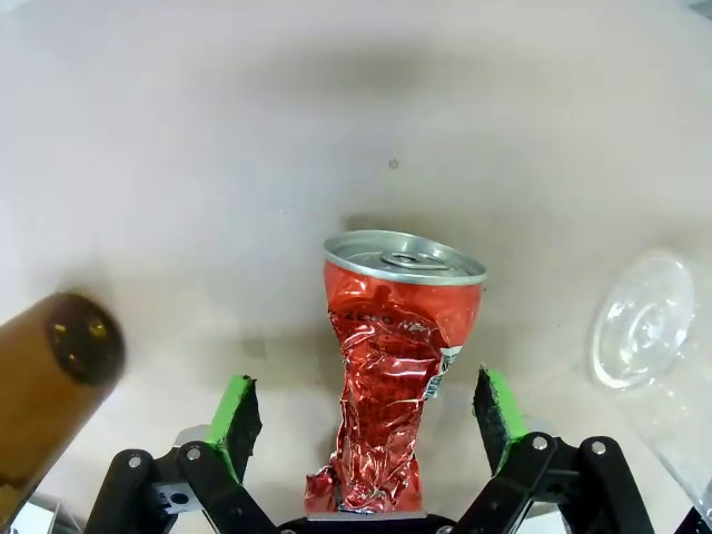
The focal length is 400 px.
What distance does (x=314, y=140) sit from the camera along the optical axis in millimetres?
143

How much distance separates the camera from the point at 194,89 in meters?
0.135

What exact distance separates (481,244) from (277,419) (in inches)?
4.69

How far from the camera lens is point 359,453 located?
0.130 meters

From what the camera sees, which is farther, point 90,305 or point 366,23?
point 90,305

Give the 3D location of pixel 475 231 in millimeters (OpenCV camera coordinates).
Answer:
(47, -17, 154)

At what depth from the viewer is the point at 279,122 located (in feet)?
0.460

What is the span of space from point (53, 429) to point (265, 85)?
149mm

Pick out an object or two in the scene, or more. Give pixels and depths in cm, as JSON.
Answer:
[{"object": "red can", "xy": [395, 356], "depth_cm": 11.5}]

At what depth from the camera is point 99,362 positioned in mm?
145

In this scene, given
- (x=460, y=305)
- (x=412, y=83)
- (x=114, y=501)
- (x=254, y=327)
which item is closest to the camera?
(x=114, y=501)

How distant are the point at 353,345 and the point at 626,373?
16.0 centimetres

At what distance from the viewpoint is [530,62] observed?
13.5 cm

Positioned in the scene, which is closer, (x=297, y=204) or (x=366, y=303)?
(x=366, y=303)

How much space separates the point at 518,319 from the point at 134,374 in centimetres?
17.9

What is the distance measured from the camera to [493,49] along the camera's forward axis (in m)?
0.133

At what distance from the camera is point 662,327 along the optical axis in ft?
0.558

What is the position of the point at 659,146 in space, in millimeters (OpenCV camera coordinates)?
(141, -60, 143)
